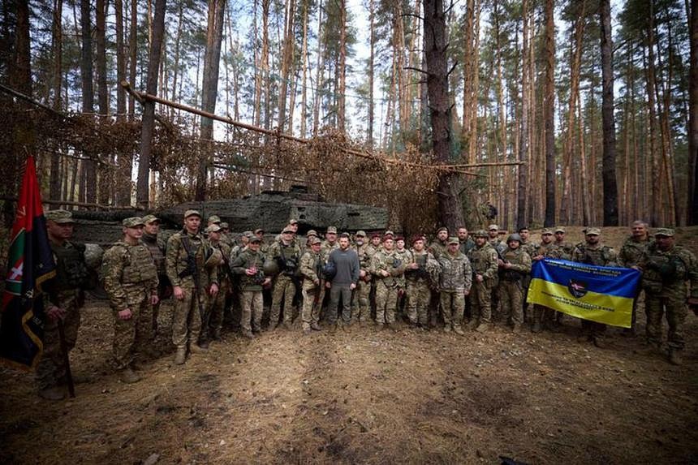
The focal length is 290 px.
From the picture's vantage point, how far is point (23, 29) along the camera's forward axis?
356 inches

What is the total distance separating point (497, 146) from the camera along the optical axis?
24812 millimetres

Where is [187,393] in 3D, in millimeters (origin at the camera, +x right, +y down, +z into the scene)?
(-2141, 2136, 3861)

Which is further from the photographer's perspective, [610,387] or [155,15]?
[155,15]

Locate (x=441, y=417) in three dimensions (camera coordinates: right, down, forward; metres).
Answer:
(1.10, 2.18, 3.42)

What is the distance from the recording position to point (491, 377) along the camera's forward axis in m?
4.45

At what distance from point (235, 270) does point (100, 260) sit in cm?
216

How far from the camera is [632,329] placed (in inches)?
243

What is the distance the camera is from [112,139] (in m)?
8.47

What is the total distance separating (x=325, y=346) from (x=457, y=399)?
98.6 inches

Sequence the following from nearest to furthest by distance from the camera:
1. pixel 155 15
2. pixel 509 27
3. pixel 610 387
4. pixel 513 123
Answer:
pixel 610 387 → pixel 155 15 → pixel 509 27 → pixel 513 123

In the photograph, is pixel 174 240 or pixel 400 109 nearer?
pixel 174 240

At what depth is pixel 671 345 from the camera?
4.95 metres

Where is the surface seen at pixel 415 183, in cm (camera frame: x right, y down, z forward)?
(194, -141, 843)

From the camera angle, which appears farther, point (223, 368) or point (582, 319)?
point (582, 319)

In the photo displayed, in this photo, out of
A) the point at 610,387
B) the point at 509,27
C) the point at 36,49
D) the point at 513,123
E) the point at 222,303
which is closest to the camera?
the point at 610,387

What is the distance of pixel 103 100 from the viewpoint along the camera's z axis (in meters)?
12.1

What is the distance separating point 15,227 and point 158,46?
7.73 meters

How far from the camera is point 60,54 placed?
40.8ft

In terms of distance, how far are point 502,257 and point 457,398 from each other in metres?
3.87

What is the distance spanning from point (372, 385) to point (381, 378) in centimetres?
24

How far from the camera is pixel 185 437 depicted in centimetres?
301

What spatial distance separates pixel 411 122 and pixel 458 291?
12.0 meters
